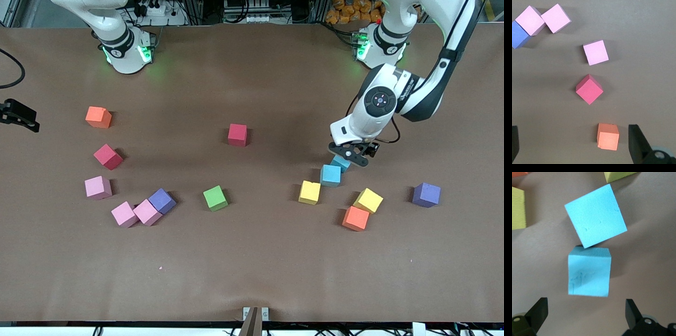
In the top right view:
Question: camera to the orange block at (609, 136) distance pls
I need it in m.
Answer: 0.590 m.

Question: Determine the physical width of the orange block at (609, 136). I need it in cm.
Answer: 6.9 cm.

